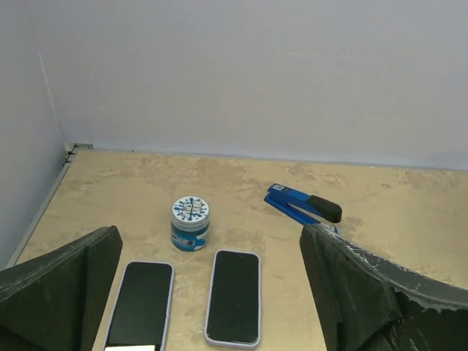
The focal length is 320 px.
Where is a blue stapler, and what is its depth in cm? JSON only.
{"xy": [303, 204], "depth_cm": 57.5}
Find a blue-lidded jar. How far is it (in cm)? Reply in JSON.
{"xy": [191, 224], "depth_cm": 48.0}
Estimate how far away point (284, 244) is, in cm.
55.2
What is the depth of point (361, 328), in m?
0.09
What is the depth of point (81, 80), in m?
0.63
